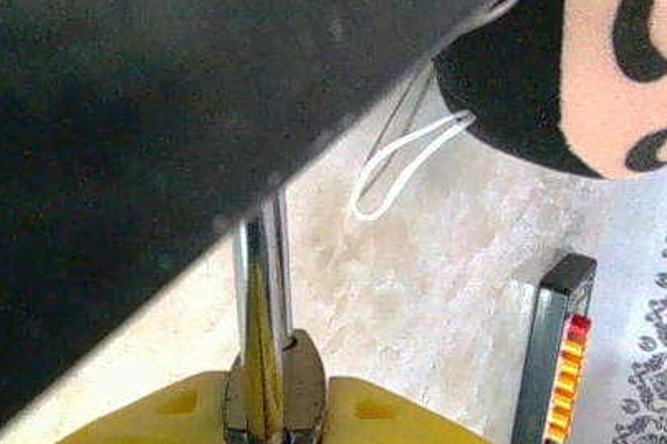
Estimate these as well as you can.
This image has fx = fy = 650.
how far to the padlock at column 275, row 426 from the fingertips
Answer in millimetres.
15 millimetres
